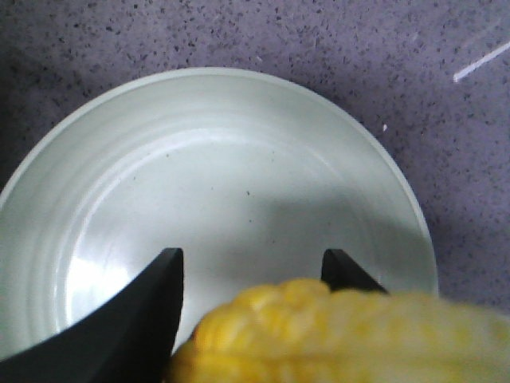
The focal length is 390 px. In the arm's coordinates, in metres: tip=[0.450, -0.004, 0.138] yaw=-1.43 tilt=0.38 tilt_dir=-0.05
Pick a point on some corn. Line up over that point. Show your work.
Corn: at (292, 331)
Spot straight below the gripper: (256, 278)
Gap right in the image ≈ 0.003 m
Gap up in the image ≈ 0.001 m
Image right, in the arm's axes = (cos(yaw), sin(yaw)) = (cos(-1.43), sin(-1.43)) = (0.140, -0.990)
Image up, in the arm's axes = (-sin(yaw), cos(yaw)) = (0.990, 0.140)
Move = gap right * image right + gap up * image up = 0.003 * (0.140, -0.990) + 0.001 * (0.990, 0.140) = (0.001, -0.003) m
Goal = tip + move = (0.450, -0.004) + (0.001, -0.003) = (0.451, -0.007) m
Length of the move = sqrt(0.001^2 + (-0.003)^2) = 0.003 m
Lined up before the move (within 0.02 m)? 0.003 < 0.02, so yes
